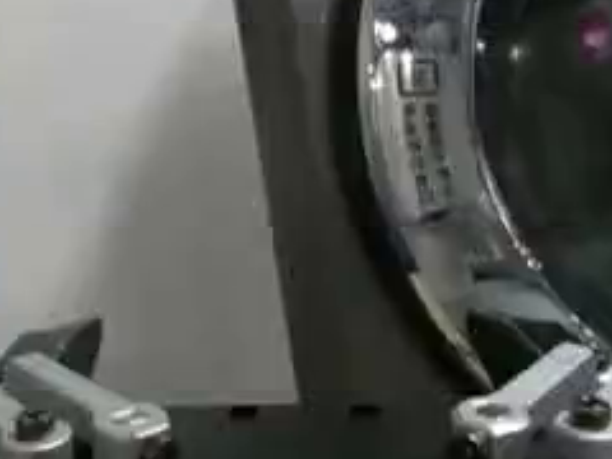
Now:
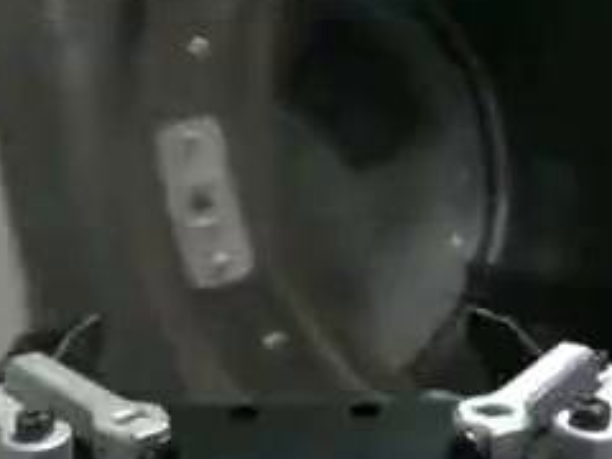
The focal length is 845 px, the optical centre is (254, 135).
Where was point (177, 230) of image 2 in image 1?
[366, 163]
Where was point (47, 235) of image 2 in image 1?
[276, 158]
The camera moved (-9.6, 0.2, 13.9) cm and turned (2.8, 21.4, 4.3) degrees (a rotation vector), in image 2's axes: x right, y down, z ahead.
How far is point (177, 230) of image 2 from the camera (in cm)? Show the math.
Same point in image 1: (366, 163)
Lens distortion: small
Without the rotation = (366, 163) rotated by (-2.8, -21.4, -4.3) degrees = (49, 209)
Parallax in x = 49 - 177 = -128 px
Pixels from centre = 49 - 254 = -205 px
Depth = (focal length × move right - pixels from centre × move ahead) / parallax = (845 × (-9.6) - (-205) × 13.9) / (-128) = (-8112 - (-2849.5)) / (-128) = -5262.5 / (-128) = 41.1 cm
